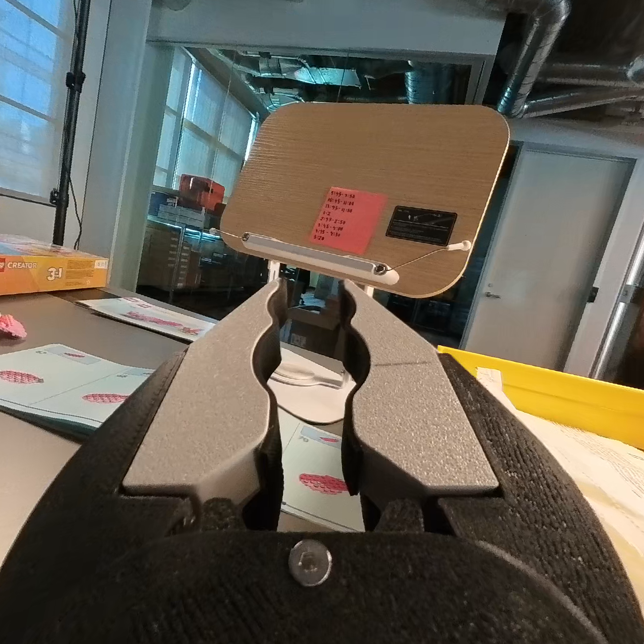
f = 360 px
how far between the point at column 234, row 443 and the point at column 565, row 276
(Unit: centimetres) 428.4 centimetres
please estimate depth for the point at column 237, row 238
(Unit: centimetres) 48.6 centimetres
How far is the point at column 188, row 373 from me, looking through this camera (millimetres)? 88 millimetres
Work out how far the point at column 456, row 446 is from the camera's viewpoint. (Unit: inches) 2.8 inches
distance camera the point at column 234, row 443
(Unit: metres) 0.071 metres
